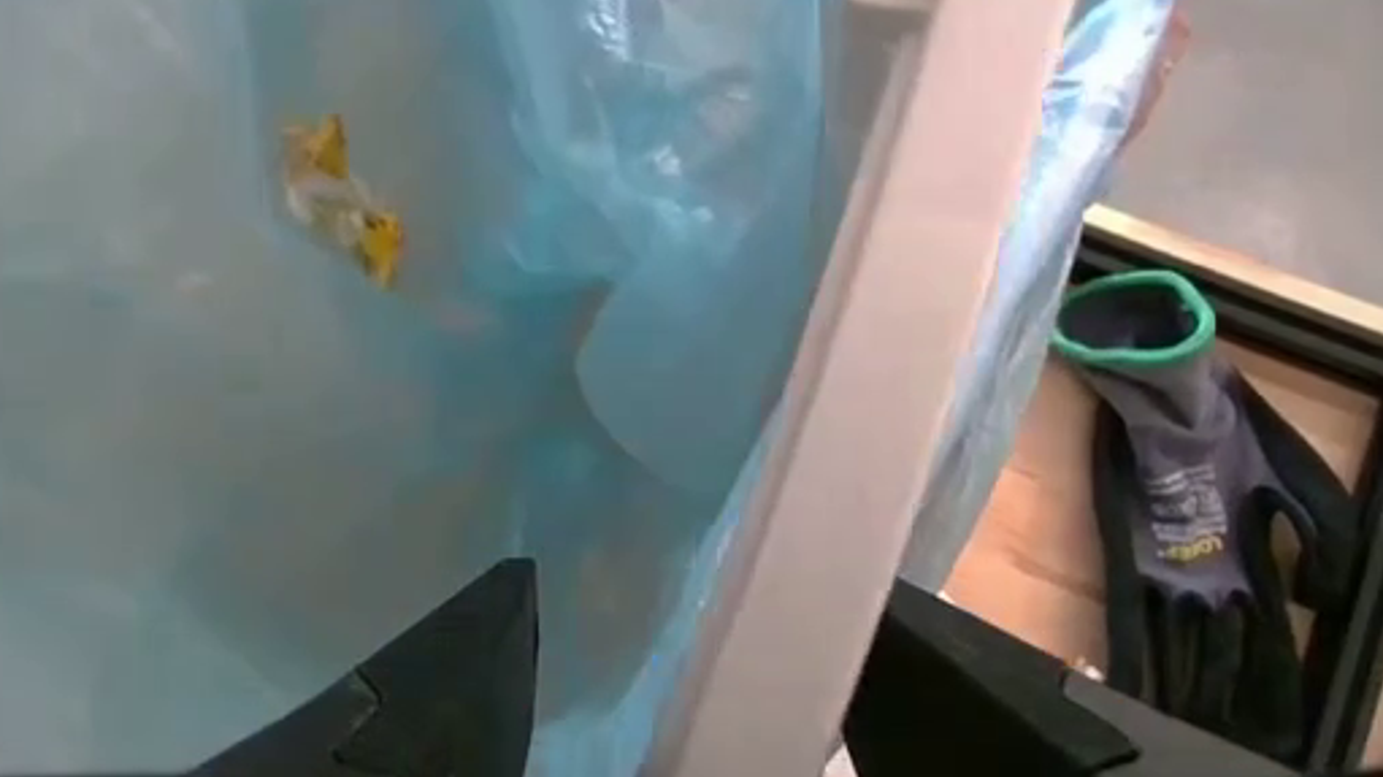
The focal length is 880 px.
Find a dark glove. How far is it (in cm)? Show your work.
Position in the image: (1208, 472)
Edge pixels: (1102, 535), (1345, 494)
Size in the image = √((1345 - 1102)² + (535 - 494)²) = 246 px
Actual size ≈ 10.6 cm
Depth = focal length × actual size / size in the image = 880 × 10.6 / 246 = 37.9 cm
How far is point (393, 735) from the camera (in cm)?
6.3
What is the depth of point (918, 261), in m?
0.075
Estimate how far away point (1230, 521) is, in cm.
39.8
